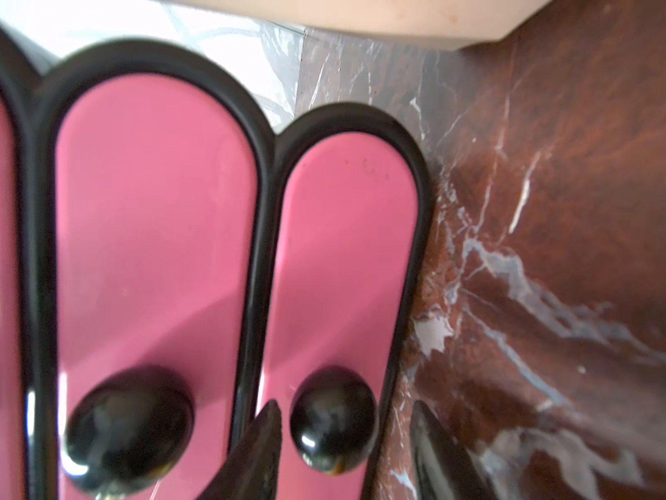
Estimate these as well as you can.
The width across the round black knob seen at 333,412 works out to 3 cm.
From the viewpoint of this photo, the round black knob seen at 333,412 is 9 cm away.
